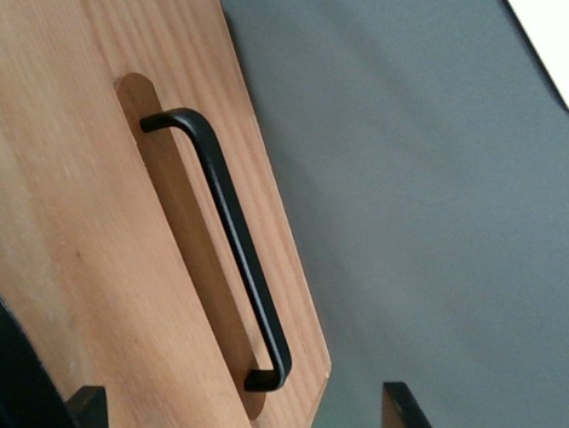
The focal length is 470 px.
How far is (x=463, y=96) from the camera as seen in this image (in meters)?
0.296

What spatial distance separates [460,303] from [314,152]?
0.523ft

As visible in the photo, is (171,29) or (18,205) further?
(171,29)

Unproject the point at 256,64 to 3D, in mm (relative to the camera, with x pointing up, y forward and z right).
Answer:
(105, 334, -20)

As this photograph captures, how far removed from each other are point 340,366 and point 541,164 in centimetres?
23.9

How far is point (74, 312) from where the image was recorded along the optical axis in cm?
15.2

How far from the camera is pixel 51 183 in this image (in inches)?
5.99

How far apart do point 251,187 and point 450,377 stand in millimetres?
232

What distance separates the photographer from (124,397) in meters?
0.166

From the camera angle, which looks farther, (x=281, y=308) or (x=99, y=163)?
(x=281, y=308)

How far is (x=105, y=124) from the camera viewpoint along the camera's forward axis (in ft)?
0.591

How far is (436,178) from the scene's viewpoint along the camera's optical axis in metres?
0.323

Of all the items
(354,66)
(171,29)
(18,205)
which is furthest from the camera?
(354,66)

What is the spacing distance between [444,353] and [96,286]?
0.305 meters

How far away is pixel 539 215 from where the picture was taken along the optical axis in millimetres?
309

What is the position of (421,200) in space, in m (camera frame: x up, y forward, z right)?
(0.009, 0.333, 0.097)

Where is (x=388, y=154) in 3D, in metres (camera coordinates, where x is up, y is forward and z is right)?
(0.041, 0.328, 0.072)

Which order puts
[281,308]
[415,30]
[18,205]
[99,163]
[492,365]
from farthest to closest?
[492,365], [281,308], [415,30], [99,163], [18,205]

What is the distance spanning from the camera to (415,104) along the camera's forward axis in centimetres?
30.8

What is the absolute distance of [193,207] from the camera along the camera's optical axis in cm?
24.5

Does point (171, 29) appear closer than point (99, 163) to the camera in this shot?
No

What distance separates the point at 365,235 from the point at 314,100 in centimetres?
10.9

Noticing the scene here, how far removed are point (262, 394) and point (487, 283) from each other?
0.181 metres
